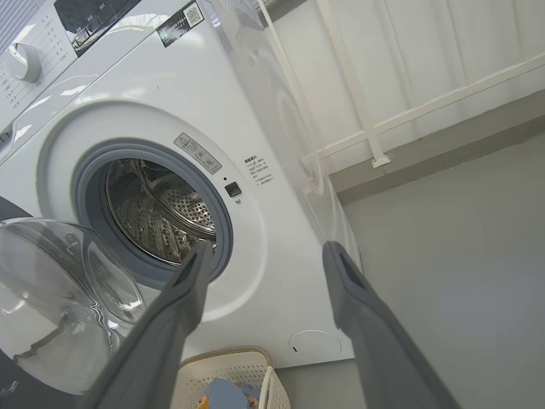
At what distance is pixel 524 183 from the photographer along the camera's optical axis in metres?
0.84

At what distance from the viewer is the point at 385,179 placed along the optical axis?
1173mm

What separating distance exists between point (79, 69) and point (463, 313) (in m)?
0.83

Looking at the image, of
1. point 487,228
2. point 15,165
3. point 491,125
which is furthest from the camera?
point 491,125

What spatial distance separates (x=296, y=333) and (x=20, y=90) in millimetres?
663

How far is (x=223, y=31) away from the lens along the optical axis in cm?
37.0

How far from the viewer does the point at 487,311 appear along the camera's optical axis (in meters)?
0.58

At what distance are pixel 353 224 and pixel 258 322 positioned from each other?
2.059 ft

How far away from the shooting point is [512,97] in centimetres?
114.8

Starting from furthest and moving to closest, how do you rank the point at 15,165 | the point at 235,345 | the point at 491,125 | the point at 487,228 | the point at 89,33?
the point at 491,125 → the point at 487,228 → the point at 235,345 → the point at 15,165 → the point at 89,33

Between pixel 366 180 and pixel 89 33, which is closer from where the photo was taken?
pixel 89 33

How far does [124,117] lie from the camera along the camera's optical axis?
43.0cm

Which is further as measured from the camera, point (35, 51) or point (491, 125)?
point (491, 125)

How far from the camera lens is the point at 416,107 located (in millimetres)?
1136

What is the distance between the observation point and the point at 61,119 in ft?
1.43

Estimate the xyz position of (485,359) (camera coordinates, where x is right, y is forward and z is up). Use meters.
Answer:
(0.375, 0.506, -0.273)

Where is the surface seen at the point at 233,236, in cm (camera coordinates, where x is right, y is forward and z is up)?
(-7.2, 51.2, -5.8)

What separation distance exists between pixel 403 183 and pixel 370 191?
0.13 m

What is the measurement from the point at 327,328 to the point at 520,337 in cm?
33.9

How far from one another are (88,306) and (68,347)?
0.06 meters

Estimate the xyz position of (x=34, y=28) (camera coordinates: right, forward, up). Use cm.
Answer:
(-35.2, 38.5, 26.1)

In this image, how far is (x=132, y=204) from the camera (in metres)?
0.67
